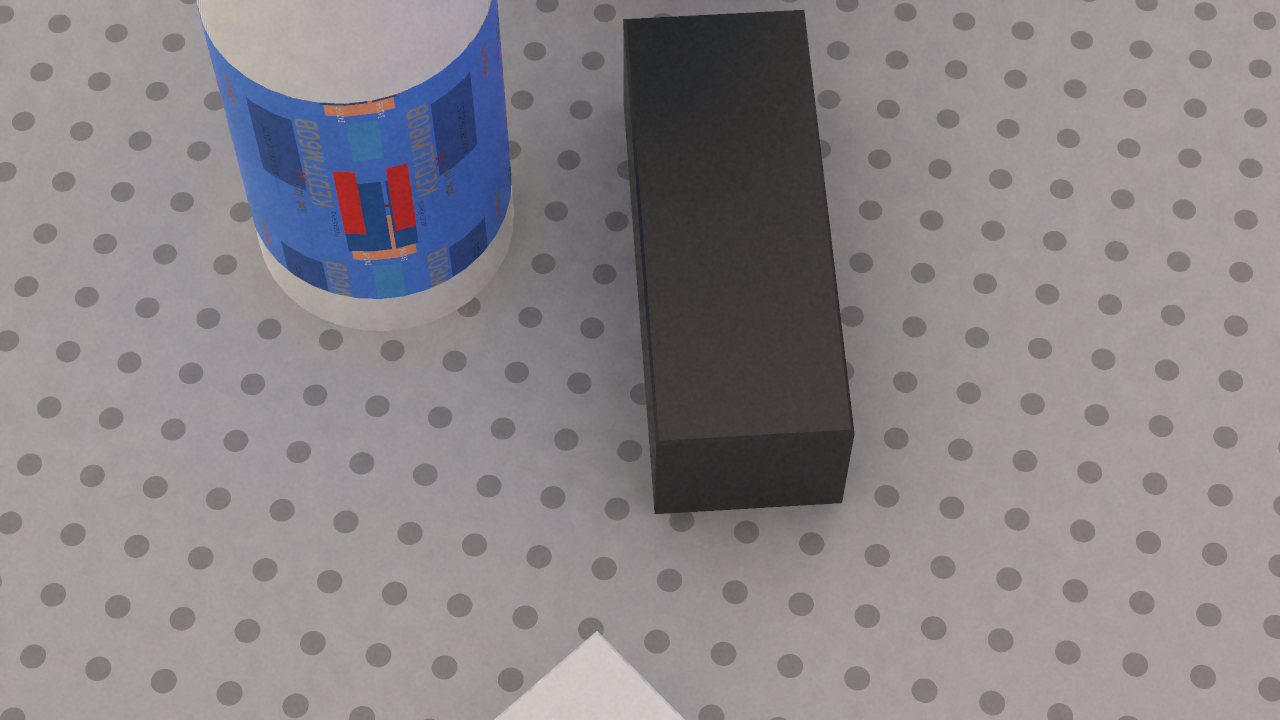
Question: Work out how far the block at pixel <734, 264> is from the surface at <815, 132>. Round it. Answer in a sentence.
Answer: The estimated distance from the surface at <815, 132> to the block at pixel <734, 264> is 0.04 metres.

Question: Between the surface at <938, 162> and the surface at <373, 16>, what's the distance? Round it. Answer in a sentence.
Answer: The surface at <938, 162> and the surface at <373, 16> sit about 0.17 metres from each other.

Question: If you stretched a string from the surface at <224, 154> straight to the surface at <141, 62>, how long would it be? Round it. Answer in a sentence.
Answer: The real-world distance between the surface at <224, 154> and the surface at <141, 62> is approximately 0.03 metres.

Question: please estimate depth for the block at pixel <734, 264>
Round it. Answer in a sentence.
Answer: In this image, the depth of the block at pixel <734, 264> is roughly 0.53 metres.

Question: How far away does the surface at <373, 16> sit from the point where this was shot? Round it. Answer in a sentence.
Answer: The distance between the camera and the surface at <373, 16> comes out to 0.46 metres.

Question: How far away from the viewer does the surface at <812, 129> sit? Round it. Answer in a sentence.
Answer: The depth of the surface at <812, 129> is 0.54 metres.

